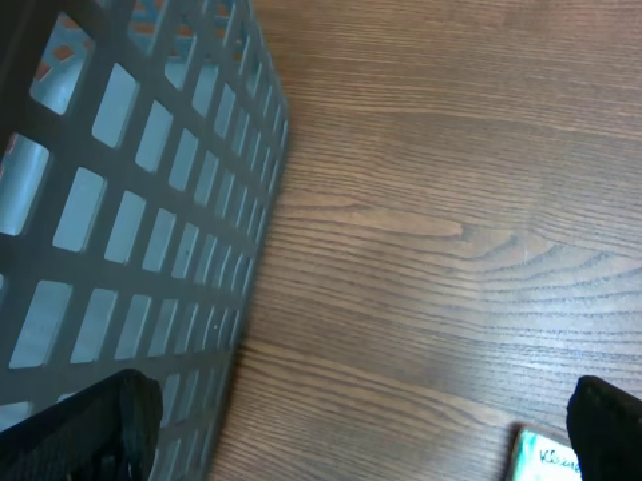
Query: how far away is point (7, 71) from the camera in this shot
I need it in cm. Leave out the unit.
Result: 11.8
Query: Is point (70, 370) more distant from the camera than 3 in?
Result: yep
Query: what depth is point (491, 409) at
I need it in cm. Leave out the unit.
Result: 28.6
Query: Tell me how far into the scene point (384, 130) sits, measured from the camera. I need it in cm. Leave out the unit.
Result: 35.2
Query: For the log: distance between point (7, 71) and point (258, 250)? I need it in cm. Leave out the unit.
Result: 22.8
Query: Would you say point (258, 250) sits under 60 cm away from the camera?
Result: yep
